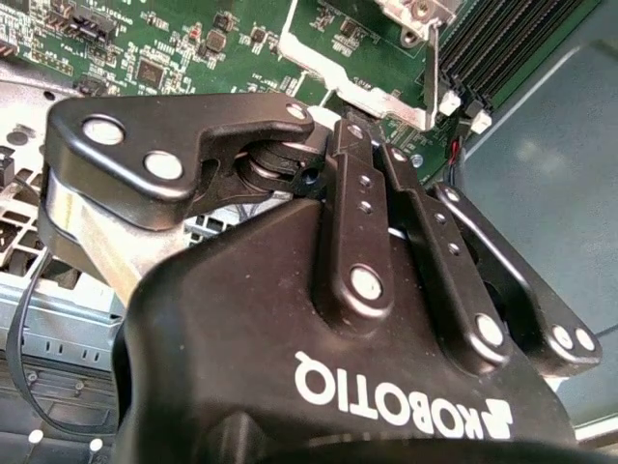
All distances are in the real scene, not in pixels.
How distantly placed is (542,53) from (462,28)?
0.138 feet

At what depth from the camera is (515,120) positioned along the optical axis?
18.9 cm

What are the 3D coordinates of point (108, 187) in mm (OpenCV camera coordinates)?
(-34, -8, 65)

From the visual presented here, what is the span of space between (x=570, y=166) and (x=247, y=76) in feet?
0.48

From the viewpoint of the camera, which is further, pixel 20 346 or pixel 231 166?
pixel 20 346

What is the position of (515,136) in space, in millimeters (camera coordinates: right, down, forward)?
(101, -46, 185)

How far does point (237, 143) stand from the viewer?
9.1 cm

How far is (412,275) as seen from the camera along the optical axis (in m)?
0.08

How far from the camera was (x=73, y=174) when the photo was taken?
6.6cm

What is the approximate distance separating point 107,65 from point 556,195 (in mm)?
210

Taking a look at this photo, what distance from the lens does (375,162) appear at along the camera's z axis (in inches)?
4.42

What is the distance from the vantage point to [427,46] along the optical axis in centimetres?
17.6

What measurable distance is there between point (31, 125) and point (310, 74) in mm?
167

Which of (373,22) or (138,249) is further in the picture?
(373,22)

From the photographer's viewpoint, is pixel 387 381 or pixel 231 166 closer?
pixel 387 381

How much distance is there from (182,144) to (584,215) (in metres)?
0.14

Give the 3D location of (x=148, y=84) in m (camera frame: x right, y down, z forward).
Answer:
(-0.080, -0.073, 0.190)

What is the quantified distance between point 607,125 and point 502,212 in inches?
2.02

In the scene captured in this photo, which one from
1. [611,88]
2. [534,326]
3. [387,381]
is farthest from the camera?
[611,88]

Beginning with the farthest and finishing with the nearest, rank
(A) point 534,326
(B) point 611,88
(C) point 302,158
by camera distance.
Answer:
1. (B) point 611,88
2. (C) point 302,158
3. (A) point 534,326

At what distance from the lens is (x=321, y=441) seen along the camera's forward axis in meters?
0.05

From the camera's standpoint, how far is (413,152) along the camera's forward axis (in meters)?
0.22

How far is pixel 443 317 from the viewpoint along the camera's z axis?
0.07 meters
